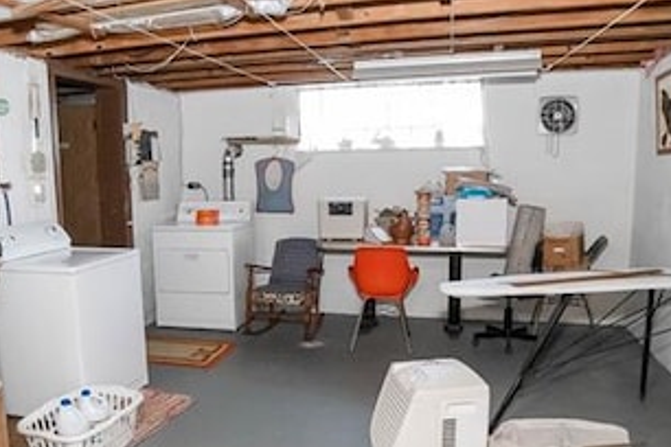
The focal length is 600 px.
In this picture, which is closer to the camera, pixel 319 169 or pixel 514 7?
pixel 514 7

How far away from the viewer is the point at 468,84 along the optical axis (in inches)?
221

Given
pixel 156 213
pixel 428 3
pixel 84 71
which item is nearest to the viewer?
pixel 428 3

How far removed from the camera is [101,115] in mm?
5026

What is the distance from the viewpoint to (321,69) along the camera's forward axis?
16.6ft

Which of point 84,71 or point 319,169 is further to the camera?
point 319,169

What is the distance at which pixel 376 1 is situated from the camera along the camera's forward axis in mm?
3068

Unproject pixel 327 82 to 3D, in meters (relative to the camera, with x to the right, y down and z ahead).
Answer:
(-0.11, -1.28, 5.65)

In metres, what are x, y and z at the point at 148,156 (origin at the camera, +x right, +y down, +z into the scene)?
(-1.73, -0.60, 5.34)

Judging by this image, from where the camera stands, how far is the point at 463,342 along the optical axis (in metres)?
5.00

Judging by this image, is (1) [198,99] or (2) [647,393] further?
(1) [198,99]

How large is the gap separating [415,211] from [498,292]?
2.51 meters

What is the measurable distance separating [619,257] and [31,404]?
4.97 m

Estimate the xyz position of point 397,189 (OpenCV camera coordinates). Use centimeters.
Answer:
(55, -30, 577)

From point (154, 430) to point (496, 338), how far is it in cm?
296

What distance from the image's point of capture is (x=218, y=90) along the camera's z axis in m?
6.01

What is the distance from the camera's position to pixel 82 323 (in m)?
3.19

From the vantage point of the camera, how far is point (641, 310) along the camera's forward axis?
17.2 ft

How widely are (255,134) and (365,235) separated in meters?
1.53

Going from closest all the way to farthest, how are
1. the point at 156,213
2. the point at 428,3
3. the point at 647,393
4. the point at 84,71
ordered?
the point at 428,3 → the point at 647,393 → the point at 84,71 → the point at 156,213

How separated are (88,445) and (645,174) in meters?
4.63

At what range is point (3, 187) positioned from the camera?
11.9 ft

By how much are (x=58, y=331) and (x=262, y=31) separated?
2069mm
